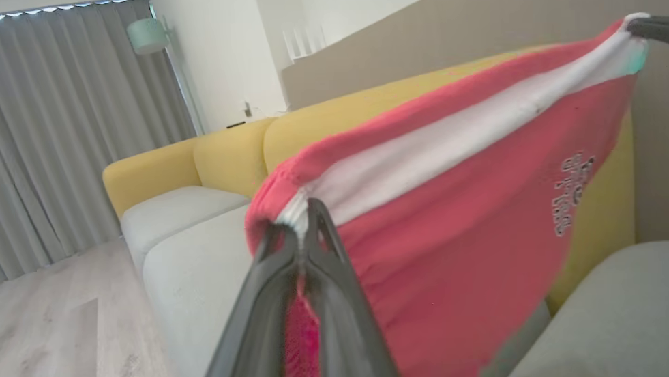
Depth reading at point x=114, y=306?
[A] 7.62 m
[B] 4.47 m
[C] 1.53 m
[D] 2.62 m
C
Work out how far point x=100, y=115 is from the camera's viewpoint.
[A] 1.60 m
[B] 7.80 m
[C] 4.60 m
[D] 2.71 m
D
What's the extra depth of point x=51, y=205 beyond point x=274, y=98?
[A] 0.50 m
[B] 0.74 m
B
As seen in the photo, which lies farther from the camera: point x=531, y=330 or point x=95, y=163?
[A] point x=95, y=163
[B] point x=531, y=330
A
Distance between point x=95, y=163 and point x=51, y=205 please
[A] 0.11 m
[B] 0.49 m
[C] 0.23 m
B
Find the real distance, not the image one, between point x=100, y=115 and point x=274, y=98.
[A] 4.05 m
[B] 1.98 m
B
